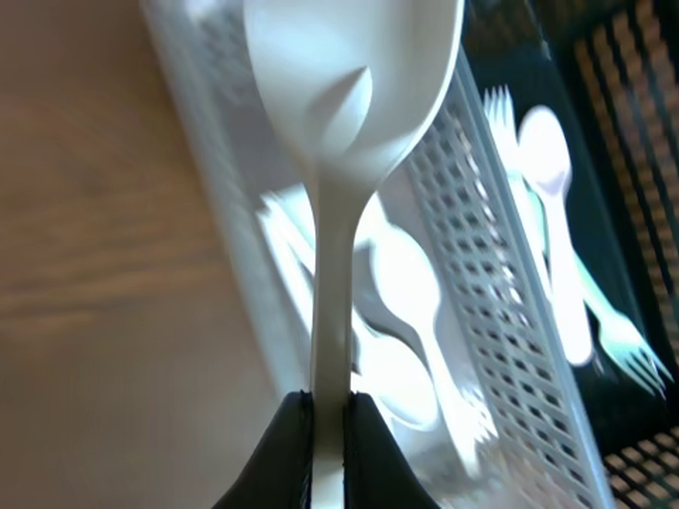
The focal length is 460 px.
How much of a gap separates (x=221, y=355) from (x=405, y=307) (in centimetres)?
11.8

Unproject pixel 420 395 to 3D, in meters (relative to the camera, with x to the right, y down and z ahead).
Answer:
(0.052, 0.090, 0.296)

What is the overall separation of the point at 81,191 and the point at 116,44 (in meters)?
0.091

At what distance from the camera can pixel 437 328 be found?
298 millimetres

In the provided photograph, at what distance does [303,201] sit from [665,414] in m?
0.274

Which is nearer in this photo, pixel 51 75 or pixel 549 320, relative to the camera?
pixel 549 320

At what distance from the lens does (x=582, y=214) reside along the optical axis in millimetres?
302

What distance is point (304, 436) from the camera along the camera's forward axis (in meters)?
0.073

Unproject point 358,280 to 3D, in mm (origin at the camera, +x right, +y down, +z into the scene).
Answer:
(12, 16, 289)

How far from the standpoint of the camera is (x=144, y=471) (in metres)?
0.271

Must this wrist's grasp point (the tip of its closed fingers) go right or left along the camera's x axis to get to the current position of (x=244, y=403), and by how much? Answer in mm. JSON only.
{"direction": "left", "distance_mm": 54}

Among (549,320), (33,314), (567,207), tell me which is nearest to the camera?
(549,320)

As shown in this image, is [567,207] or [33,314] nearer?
[33,314]

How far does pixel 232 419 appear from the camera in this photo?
27.9 centimetres

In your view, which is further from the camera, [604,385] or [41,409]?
[604,385]

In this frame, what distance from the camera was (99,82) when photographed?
0.269 metres

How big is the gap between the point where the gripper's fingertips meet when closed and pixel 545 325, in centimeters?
15.4

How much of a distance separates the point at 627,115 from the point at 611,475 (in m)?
0.214

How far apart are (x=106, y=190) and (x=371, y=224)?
0.531 feet

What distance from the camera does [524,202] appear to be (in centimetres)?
29.3

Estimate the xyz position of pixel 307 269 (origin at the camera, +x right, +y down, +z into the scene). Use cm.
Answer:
(-2.0, 0.9, 28.3)

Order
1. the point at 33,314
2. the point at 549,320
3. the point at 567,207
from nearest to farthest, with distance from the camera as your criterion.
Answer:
the point at 549,320 → the point at 33,314 → the point at 567,207

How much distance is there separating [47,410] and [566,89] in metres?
0.377

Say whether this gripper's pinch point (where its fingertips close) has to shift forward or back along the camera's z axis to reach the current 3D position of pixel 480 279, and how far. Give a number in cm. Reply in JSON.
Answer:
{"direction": "forward", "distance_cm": 15.9}

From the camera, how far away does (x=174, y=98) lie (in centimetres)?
27.5

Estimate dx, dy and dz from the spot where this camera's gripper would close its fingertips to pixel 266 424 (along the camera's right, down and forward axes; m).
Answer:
(-0.041, 0.072, 0.187)

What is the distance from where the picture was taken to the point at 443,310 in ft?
0.980
